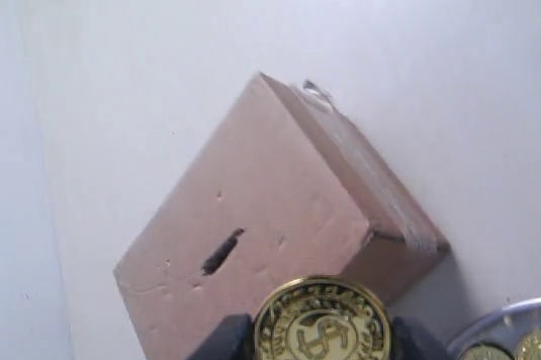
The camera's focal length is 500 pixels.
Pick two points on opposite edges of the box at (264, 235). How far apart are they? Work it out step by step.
True span ≈ 21.5 cm
Edge pixels: (139, 336), (373, 149)
Apparent span = sqrt((373 - 139)^2 + (336 - 149)^2) = 300 px
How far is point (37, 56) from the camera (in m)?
0.735
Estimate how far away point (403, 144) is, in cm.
36.4
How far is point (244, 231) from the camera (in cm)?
30.6
